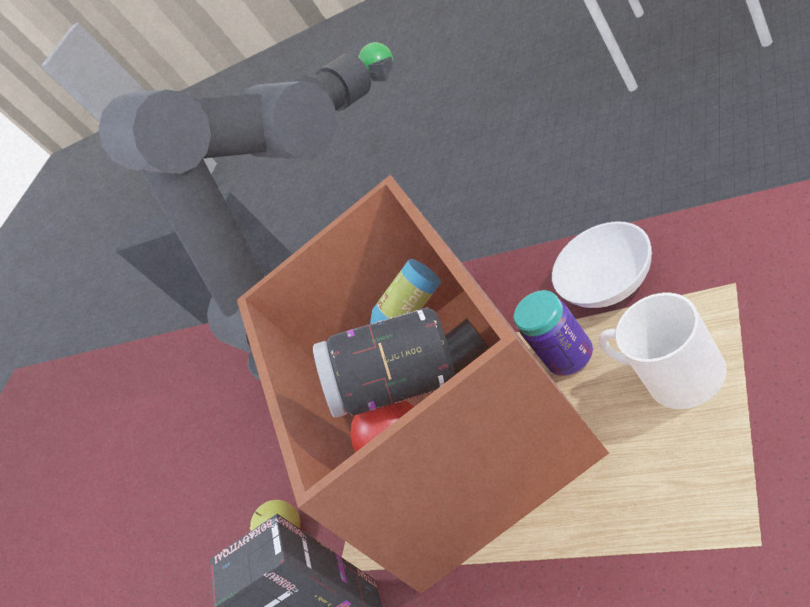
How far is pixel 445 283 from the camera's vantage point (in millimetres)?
1145

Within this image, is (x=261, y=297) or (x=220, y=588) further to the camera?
(x=261, y=297)

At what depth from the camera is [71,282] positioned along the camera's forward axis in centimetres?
400.3

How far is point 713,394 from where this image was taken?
2.759 ft

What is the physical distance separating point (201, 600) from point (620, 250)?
0.722 meters

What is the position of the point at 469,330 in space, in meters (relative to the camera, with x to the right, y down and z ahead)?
(0.083, 0.034, 1.036)

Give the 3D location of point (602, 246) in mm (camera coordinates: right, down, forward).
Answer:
(254, -74, 1042)

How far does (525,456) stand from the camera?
2.718 ft

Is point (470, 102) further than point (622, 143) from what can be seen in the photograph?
Yes

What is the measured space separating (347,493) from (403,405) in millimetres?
128

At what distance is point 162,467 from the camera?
4.333ft

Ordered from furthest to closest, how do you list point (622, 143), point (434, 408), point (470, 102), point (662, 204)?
point (470, 102)
point (622, 143)
point (662, 204)
point (434, 408)

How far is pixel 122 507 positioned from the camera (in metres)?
1.314

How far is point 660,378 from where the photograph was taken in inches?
32.23

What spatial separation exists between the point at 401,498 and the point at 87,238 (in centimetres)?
386.9

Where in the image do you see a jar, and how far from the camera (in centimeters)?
[384, 362], 80.1 centimeters

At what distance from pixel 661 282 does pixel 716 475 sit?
27.0 centimetres

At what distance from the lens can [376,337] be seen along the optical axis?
2.663 feet
